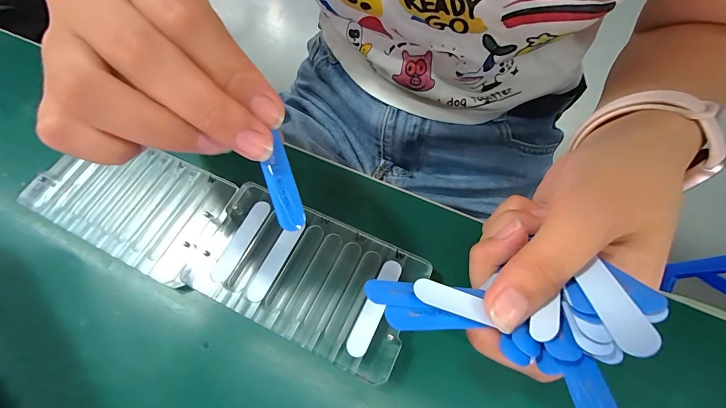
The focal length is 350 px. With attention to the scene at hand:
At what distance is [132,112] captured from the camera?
10.7 centimetres

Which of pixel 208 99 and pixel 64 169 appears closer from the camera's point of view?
pixel 208 99

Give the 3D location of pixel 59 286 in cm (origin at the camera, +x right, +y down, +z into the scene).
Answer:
(-17.9, 4.9, 20.4)

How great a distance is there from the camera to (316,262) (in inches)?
7.44

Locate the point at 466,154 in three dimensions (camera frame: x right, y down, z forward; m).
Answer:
(0.102, -0.049, 0.343)

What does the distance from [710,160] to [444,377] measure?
16.1 centimetres

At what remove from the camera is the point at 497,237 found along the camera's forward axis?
14.6 cm

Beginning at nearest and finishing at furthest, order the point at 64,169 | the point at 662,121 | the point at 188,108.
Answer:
the point at 188,108 < the point at 662,121 < the point at 64,169

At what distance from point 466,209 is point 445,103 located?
10.9 centimetres

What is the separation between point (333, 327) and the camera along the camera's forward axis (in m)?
0.174

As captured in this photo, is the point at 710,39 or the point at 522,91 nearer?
the point at 710,39

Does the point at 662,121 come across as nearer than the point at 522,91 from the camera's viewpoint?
Yes

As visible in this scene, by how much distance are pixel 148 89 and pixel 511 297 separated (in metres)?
0.135

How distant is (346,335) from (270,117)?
0.362 feet

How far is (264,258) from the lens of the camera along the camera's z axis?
190 millimetres

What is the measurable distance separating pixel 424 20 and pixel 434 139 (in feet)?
0.401

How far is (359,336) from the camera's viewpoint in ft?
0.564

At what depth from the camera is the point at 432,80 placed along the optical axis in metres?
0.288

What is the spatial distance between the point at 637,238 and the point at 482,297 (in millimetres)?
60

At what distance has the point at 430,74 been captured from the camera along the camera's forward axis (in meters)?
0.285

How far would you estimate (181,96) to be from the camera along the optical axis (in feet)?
0.352

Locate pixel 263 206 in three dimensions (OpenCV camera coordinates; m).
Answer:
(-0.059, 0.001, 0.204)

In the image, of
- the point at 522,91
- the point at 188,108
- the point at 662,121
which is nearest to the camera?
the point at 188,108
